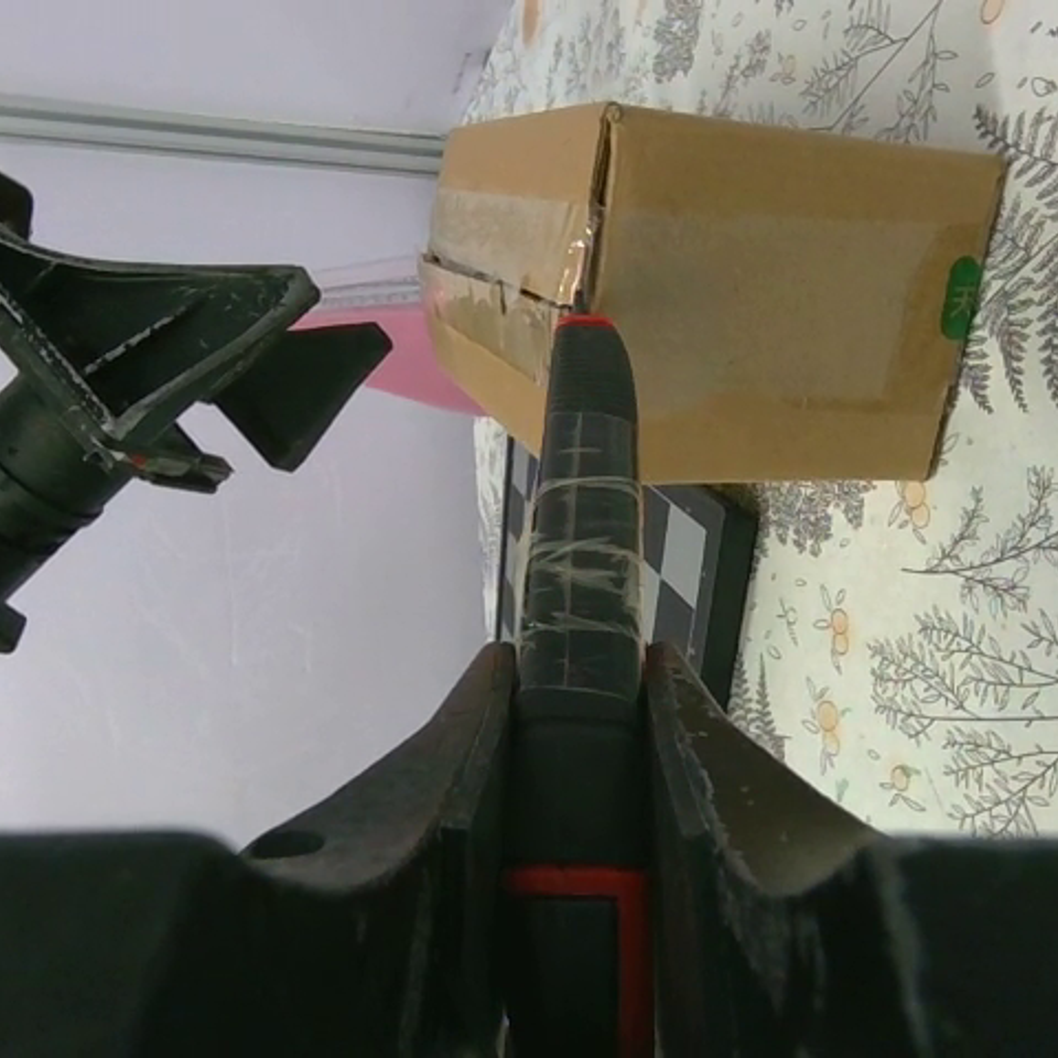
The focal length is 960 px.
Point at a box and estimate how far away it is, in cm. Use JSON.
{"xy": [774, 247], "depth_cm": 24.4}
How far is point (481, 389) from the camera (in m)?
0.322
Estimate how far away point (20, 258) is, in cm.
32.0
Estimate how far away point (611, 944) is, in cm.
10.3
